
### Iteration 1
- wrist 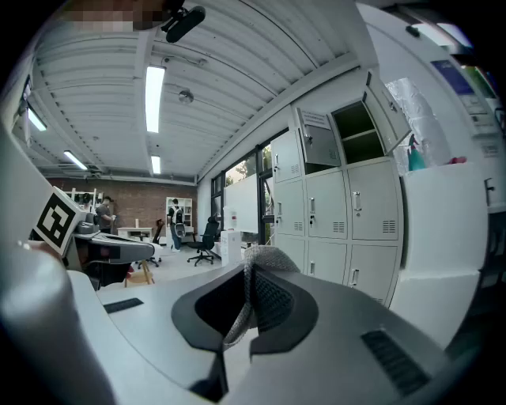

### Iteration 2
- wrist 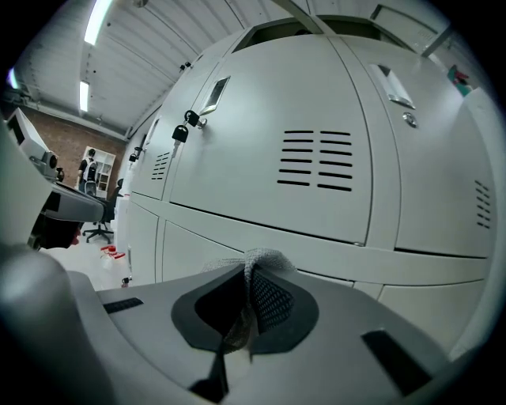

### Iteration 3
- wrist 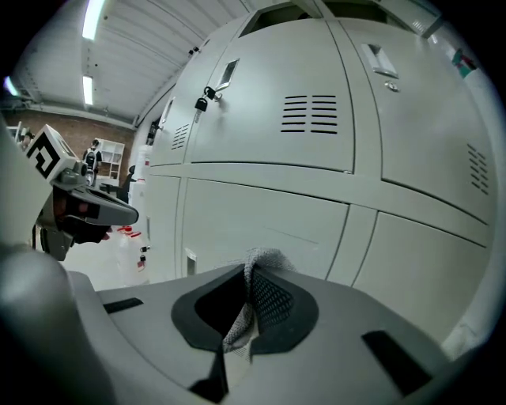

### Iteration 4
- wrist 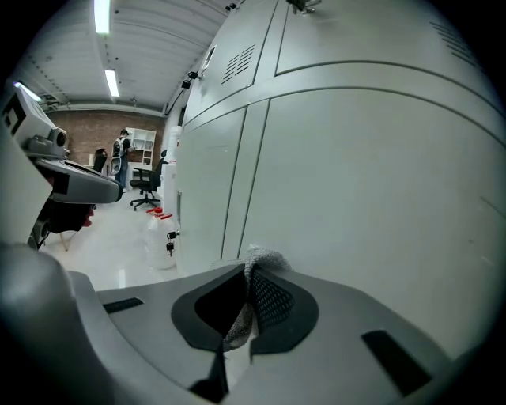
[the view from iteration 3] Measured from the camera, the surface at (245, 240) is 0.5 feet away.
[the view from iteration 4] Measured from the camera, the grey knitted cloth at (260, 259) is 0.3 feet away.
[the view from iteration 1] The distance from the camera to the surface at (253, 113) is 6.4 feet.
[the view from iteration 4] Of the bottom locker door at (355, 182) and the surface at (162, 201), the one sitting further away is the surface at (162, 201).
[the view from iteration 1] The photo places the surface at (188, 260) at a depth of 8.6 feet.
